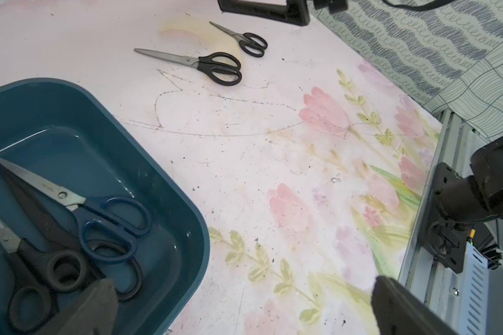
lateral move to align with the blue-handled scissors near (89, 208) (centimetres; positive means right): -15.5
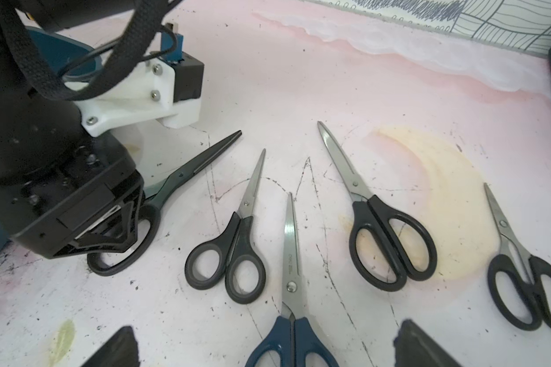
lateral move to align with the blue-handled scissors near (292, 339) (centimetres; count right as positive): 1.9
